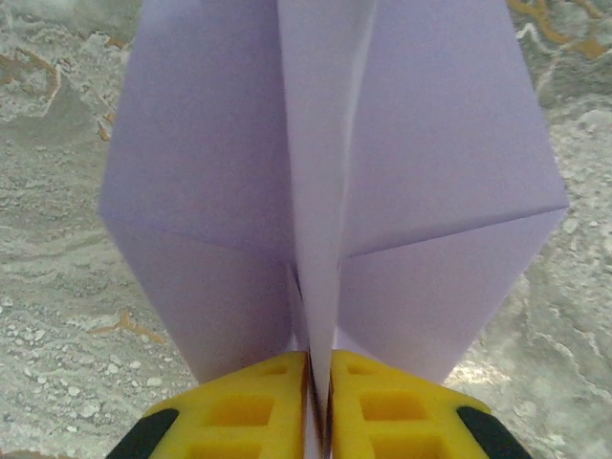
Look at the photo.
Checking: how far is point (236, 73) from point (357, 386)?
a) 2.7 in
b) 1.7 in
a
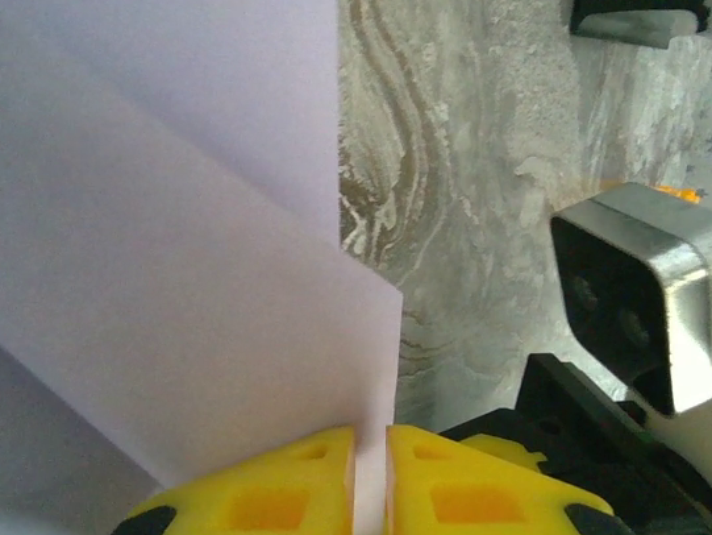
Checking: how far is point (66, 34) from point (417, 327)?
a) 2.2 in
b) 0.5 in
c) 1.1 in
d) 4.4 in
d
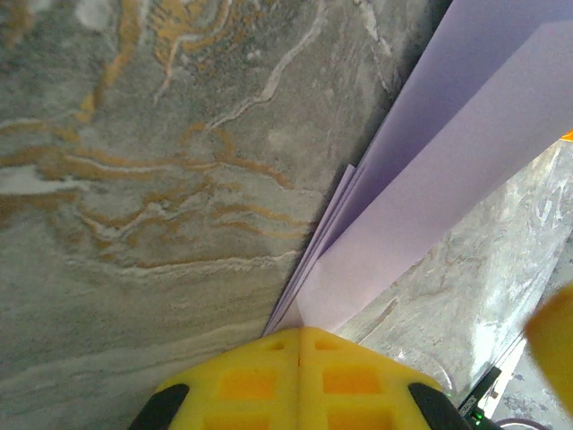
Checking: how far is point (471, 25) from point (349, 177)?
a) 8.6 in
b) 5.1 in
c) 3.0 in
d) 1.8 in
d
